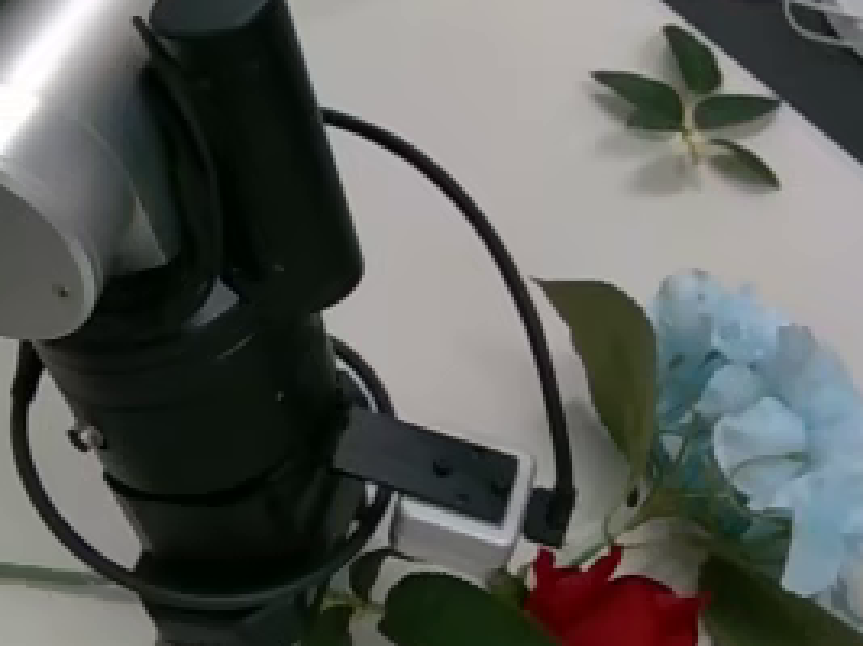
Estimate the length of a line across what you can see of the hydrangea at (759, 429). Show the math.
Physical size: about 8.5 cm
Endpoints: (688, 511), (829, 350)
Apparent size = sqrt((829 - 688)^2 + (511 - 350)^2) = 214 px
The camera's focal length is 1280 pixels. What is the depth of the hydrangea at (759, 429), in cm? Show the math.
Distance = focal length * physical size / apparent size = 1280 * 8.5 / 214 = 50.8 cm
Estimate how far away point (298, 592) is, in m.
0.43
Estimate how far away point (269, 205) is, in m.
0.33
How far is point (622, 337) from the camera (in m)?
0.53
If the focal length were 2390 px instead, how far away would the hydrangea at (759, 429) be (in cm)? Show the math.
Distance = focal length * physical size / apparent size = 2390 * 8.5 / 214 = 94.9 cm
